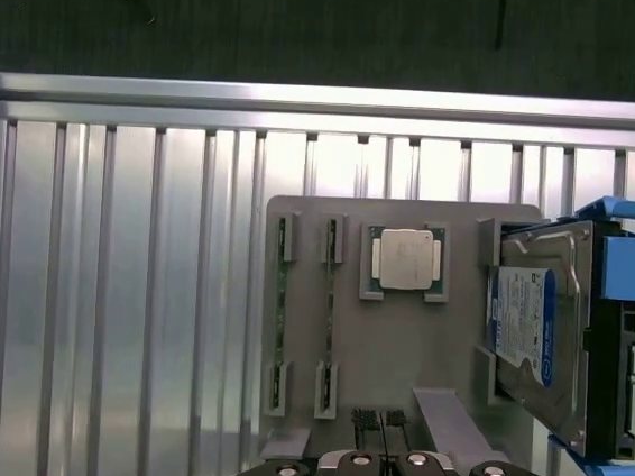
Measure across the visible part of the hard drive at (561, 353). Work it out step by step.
Physical span ≈ 10.0 cm
Opposite edges: (558, 438), (566, 223)
Apparent span = √((566 - 558)² + (438 - 223)²) = 215 px
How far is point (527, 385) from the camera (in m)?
0.24
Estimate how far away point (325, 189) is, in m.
0.34
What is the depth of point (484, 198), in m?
0.34
